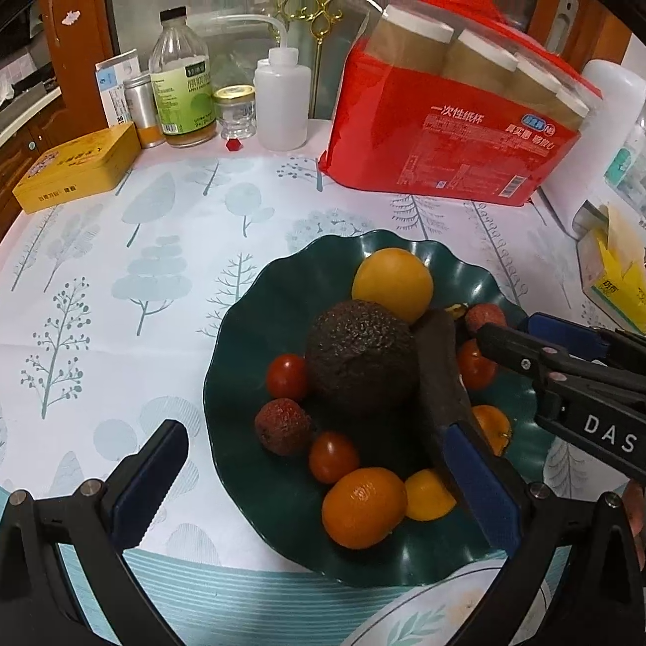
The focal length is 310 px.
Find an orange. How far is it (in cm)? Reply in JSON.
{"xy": [392, 285], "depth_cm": 17.5}
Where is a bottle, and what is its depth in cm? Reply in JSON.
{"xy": [182, 90], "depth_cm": 23.8}
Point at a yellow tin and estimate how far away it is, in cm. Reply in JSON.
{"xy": [77, 167], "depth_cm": 23.4}
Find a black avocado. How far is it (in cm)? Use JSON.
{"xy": [361, 358], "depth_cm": 14.0}
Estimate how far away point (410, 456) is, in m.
0.17
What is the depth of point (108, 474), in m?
0.16
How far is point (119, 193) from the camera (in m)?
0.27
